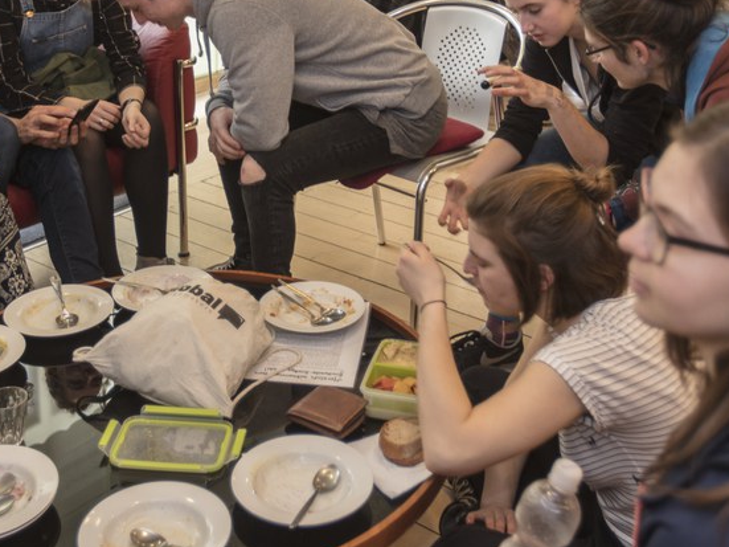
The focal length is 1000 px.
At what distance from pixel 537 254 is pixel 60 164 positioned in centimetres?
165

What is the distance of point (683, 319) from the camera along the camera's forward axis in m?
0.98

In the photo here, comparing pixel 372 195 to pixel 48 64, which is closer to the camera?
pixel 48 64

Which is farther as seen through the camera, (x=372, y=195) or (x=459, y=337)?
(x=372, y=195)

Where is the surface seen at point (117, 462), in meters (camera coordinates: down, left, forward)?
(0.31, 0.41, 1.63)

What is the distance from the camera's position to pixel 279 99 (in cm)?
256

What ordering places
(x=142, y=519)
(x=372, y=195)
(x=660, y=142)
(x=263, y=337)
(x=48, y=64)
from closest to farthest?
(x=142, y=519) → (x=263, y=337) → (x=660, y=142) → (x=48, y=64) → (x=372, y=195)

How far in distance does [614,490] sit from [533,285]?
1.14ft

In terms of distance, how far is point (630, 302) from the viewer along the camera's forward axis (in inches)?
60.5

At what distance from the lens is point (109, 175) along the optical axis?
9.48 feet

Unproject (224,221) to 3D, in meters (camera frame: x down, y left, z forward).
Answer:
(-0.19, 0.52, 3.64)

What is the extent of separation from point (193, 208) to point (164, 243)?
0.70 meters

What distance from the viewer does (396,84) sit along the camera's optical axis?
2.66 meters

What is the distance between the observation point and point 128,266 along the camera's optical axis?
10.7 ft

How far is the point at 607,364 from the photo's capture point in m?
1.44

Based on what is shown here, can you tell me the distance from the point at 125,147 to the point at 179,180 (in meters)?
0.32

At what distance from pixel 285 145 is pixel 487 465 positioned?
4.51 ft

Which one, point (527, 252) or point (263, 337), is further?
point (263, 337)

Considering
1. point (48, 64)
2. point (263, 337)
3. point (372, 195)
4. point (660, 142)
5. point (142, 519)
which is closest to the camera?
point (142, 519)

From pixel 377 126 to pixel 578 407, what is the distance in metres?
1.41

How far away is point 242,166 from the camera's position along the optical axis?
265 centimetres

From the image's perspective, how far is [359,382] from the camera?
1895mm

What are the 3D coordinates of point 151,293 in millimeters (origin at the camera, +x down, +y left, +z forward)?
(43, 459, 2127)
